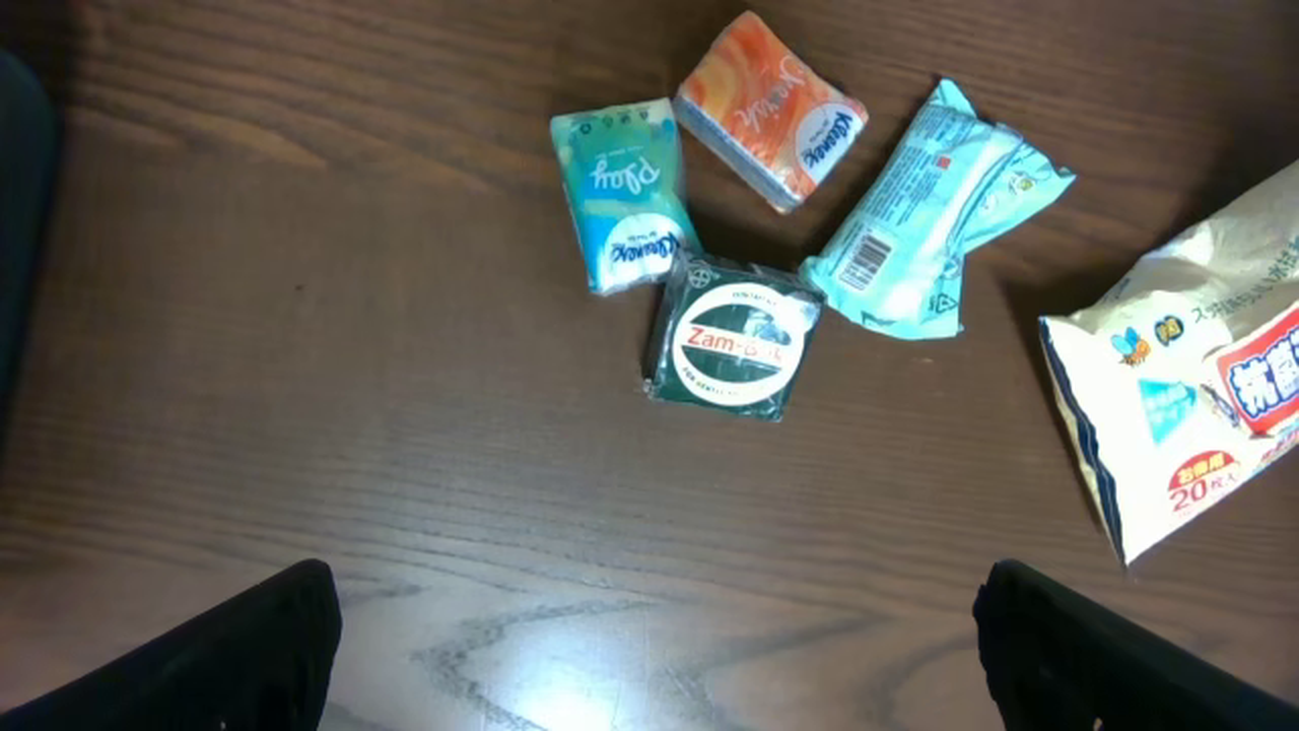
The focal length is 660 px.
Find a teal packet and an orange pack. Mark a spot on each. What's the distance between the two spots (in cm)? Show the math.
Teal packet: pixel (967, 181), depth ≈ 28.9 cm
Orange pack: pixel (778, 122), depth ≈ 28.3 cm
Difference in the image plane ≈ 8.8 cm
Depth difference = 28.9 - 28.3 = 0.6 cm
Straight-line distance = √(difference in the image plane² + depth difference²) = √(8.8² + 0.6²) = 8.8 cm
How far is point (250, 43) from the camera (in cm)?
28.7
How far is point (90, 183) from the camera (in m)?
0.278
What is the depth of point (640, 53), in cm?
30.8
